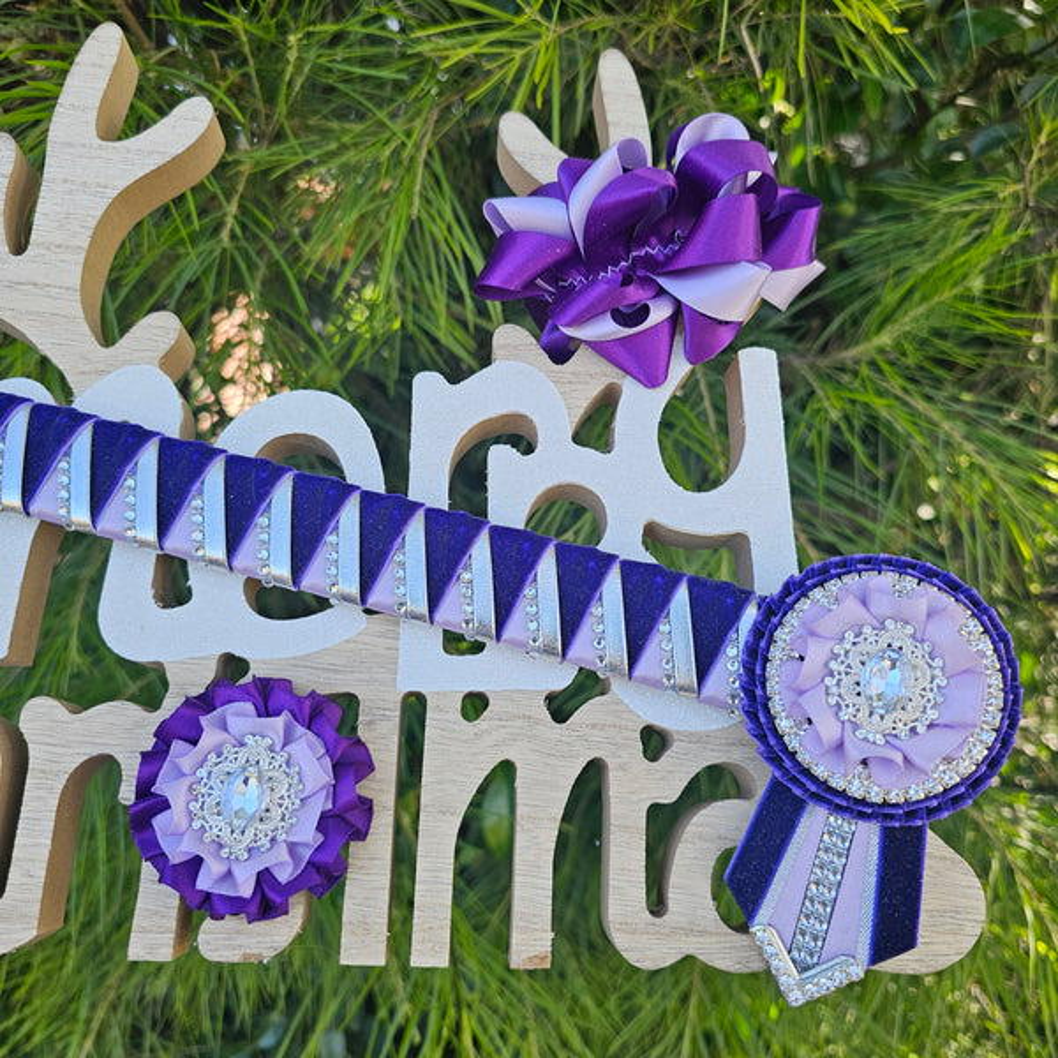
What is the length of the silver rhinestone band at pixel <820, 893> at its widest or tallest, whichever is longer (mm)? No need to be exact. Number only.
35

In this image, is the rhinestone center medallion at pixel <245, 797> narrower than 11mm? Write 1 for yes and 0 for no.
0

Edge to edge, how wide is the silver rhinestone band at pixel <820, 893> (mm)? No need to be exact. Number only.
7

Give your best guess for how wide the navy velvet strip at pixel <764, 847> is. [mm] No need to be exact. Number only.
10

The silver rhinestone band at pixel <820, 893> is how far from the camera (mm)? No need to be exact. Number only.
302

